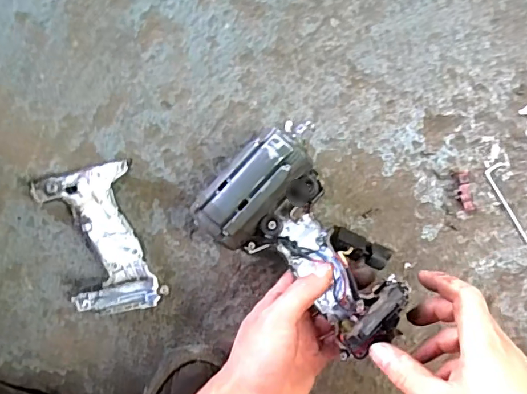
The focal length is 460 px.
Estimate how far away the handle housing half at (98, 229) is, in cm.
46.3
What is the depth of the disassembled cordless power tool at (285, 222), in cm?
41.4
